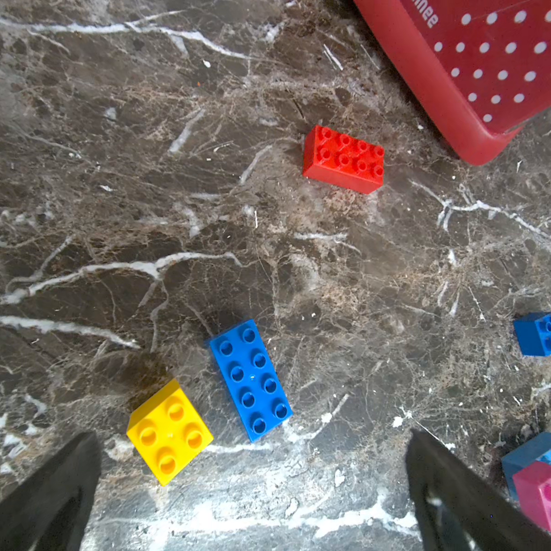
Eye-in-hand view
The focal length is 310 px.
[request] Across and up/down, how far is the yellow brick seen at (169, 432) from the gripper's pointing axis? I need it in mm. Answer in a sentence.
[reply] The in-plane displacement from the gripper axis to the yellow brick seen at (169, 432) amounts to 42 mm left and 48 mm down.
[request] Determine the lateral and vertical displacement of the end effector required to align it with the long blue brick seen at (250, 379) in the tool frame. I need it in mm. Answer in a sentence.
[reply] To center the long blue brick seen at (250, 379) on the tool axis, the gripper moves 2 mm left and 52 mm down.
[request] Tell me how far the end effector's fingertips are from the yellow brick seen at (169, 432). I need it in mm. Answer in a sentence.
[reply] The fingertips are 77 mm from the yellow brick seen at (169, 432).
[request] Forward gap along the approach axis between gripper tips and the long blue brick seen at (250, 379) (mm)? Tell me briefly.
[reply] Still 82 mm.
